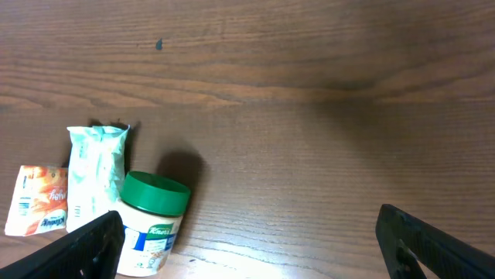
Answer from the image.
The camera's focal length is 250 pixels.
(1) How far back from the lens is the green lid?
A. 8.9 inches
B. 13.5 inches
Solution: A
